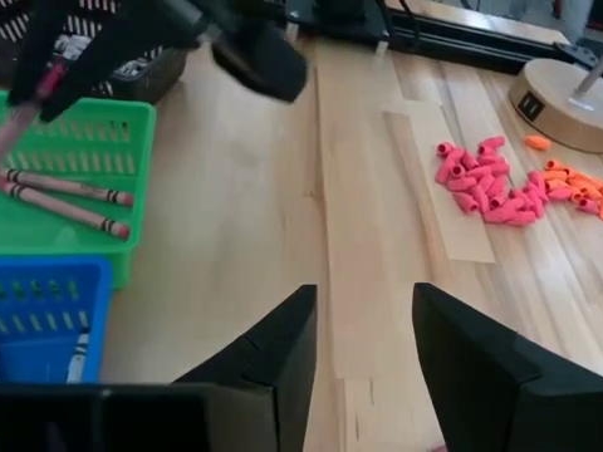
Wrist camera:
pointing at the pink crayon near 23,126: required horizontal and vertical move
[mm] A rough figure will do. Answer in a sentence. The gripper is lined up with the pink crayon near 23,126 once it moves 147 mm to the left and 36 mm up.
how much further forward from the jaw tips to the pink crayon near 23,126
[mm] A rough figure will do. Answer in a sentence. Depth-wise, along the approach, the pink crayon near 23,126 lies in front of the fingers by 86 mm.
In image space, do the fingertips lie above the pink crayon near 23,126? No.
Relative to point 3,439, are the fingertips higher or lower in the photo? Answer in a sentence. In the photo, the fingertips appear higher than point 3,439.
